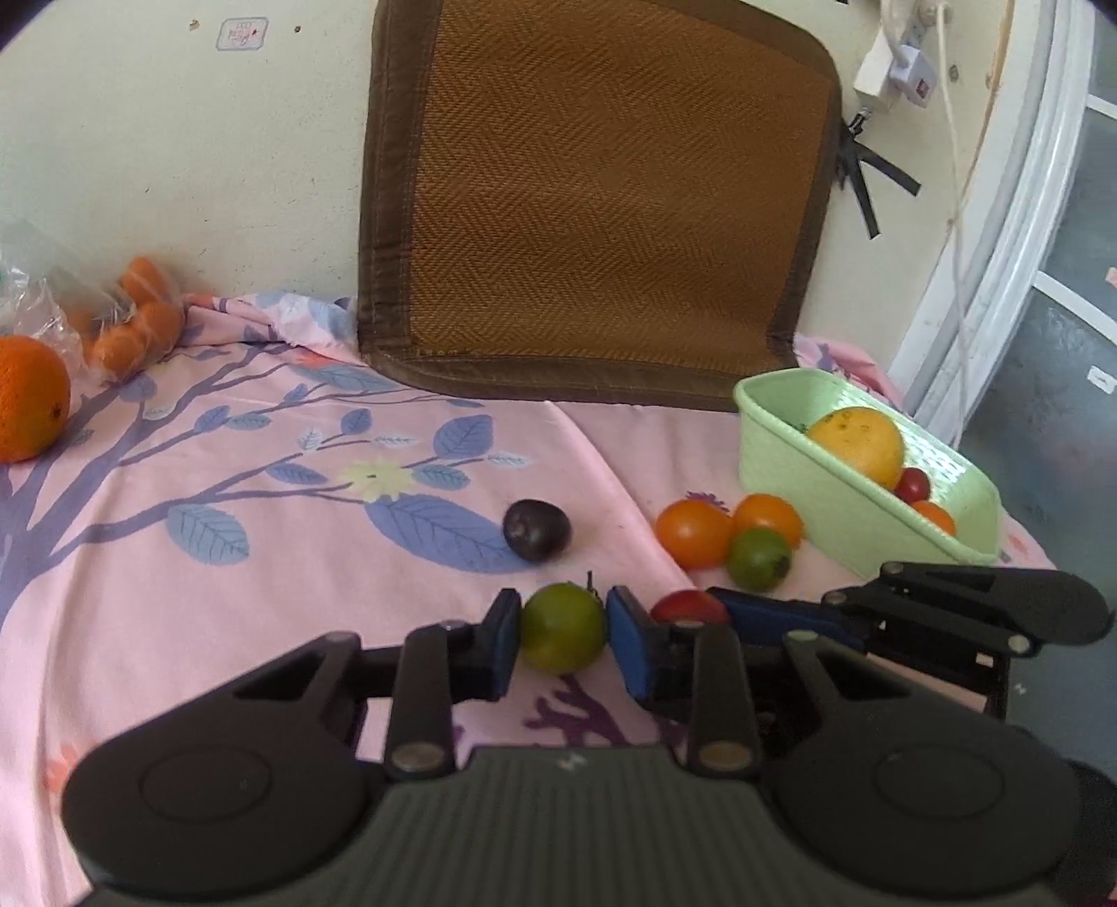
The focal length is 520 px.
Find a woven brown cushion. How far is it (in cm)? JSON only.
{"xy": [615, 203], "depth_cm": 33.9}
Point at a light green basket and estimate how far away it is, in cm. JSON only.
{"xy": [803, 482], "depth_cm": 24.7}
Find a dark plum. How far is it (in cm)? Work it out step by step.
Pixel: (536, 531)
Edges: (502, 520), (570, 543)
Size in the image = √((570 − 502)² + (543 − 520)²) = 72 px
True size ≈ 2.7 cm
Distance = focal length × true size ÷ size in the image = 520 × 2.7 ÷ 72 = 19.5 cm
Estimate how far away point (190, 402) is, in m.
0.223
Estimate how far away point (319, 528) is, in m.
0.182
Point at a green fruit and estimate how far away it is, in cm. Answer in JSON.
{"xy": [563, 628], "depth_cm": 13.9}
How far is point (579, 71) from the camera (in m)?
0.270
